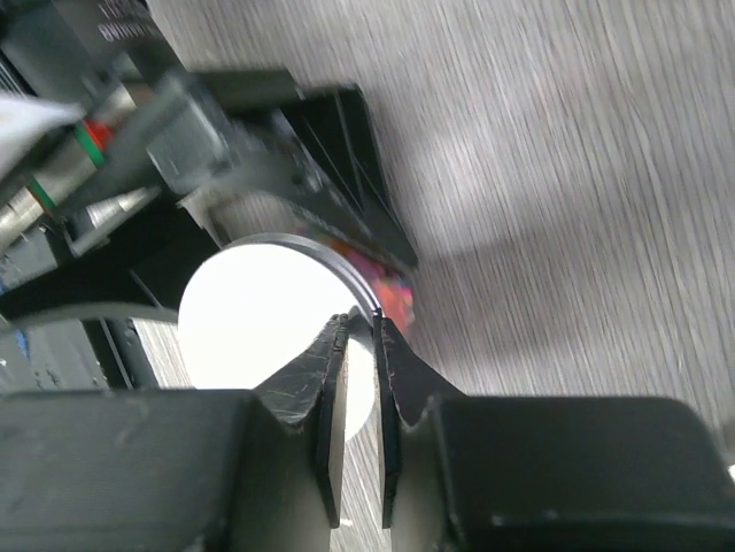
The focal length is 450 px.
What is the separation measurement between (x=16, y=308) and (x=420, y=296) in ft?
0.502

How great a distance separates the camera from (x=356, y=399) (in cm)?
17.2

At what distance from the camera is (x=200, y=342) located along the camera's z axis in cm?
17.1

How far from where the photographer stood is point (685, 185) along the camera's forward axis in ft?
0.547

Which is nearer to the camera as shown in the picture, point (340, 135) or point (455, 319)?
point (340, 135)

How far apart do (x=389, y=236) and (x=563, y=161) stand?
0.075m

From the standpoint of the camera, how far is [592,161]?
175 millimetres

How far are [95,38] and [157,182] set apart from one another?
0.043 meters

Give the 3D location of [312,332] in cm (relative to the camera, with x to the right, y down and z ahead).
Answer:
(-1.9, 2.0, 15.4)

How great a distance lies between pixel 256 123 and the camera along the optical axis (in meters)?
0.120

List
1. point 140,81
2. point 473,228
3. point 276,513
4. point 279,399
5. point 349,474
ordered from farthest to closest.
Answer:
point 349,474, point 473,228, point 140,81, point 279,399, point 276,513

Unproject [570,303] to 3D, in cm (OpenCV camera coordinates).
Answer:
(8.5, 1.2, 19.0)

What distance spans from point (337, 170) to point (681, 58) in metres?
0.129

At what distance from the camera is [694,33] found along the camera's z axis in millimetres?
156

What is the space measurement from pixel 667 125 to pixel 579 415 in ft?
0.554

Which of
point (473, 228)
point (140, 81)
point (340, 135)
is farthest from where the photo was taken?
point (473, 228)

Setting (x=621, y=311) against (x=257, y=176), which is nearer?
(x=257, y=176)

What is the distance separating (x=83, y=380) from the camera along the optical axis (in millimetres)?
302

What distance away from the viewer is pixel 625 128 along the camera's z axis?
0.553 ft

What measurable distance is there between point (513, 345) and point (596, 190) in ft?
0.243

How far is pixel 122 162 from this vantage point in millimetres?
107

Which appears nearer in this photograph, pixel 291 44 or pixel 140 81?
pixel 140 81

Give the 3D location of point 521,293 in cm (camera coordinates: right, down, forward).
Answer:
(6.7, 0.8, 19.6)
